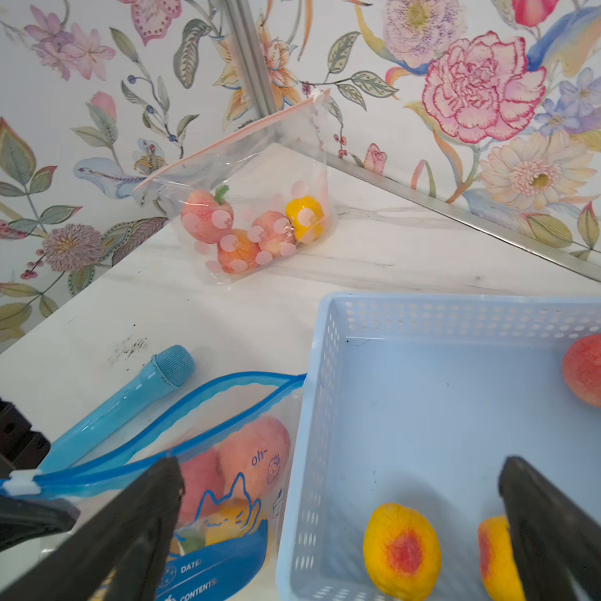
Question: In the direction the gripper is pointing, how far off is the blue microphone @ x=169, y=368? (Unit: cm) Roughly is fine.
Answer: 26 cm

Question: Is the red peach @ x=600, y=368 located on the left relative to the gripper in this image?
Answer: No

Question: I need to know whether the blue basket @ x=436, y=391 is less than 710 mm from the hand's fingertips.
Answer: Yes

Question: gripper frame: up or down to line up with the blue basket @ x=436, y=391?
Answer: Down

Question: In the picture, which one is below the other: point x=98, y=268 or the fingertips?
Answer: The fingertips

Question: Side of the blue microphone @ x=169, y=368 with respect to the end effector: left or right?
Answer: Left

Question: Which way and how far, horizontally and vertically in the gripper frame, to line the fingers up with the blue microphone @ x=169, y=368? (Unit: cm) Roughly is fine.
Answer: Left 20 cm; down 17 cm

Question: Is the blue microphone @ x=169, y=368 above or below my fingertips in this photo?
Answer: Above

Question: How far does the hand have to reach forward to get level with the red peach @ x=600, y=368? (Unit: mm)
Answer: 195 mm

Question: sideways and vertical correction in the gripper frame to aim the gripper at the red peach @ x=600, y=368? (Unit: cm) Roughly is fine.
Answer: Right 25 cm; down 12 cm

